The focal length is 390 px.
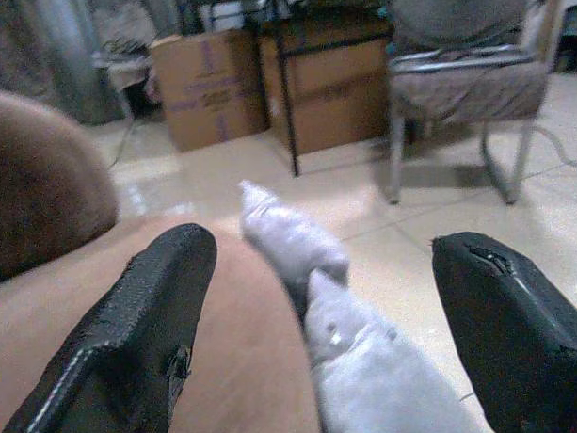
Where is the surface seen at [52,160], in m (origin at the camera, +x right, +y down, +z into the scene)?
(-0.361, -0.086, 0.590)

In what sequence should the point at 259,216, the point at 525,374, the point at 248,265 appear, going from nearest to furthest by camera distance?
1. the point at 525,374
2. the point at 248,265
3. the point at 259,216

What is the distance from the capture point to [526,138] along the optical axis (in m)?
1.067

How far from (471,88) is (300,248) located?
2.486 ft

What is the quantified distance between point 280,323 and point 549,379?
0.397 m

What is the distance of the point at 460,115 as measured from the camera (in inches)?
41.70

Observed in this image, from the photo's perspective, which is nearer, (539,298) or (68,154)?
(539,298)

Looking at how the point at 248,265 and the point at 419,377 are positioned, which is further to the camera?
the point at 248,265

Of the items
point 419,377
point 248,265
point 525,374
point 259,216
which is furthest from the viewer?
point 259,216

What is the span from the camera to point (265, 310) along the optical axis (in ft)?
1.484

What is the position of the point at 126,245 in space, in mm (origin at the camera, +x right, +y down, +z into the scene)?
(-248, 44, 592)

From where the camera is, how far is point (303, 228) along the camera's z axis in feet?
1.955

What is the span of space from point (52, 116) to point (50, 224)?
0.579ft

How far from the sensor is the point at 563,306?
6.4 centimetres

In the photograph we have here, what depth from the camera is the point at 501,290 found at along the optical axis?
70mm

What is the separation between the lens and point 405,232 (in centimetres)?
114.8

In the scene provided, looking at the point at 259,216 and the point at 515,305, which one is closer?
the point at 515,305

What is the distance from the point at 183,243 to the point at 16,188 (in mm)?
611

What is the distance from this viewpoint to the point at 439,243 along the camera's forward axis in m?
0.097

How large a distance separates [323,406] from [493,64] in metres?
1.035

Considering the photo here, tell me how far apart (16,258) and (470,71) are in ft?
3.641

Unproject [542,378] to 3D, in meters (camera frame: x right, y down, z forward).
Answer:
(0.041, 0.026, 0.061)

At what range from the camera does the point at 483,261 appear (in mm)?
77
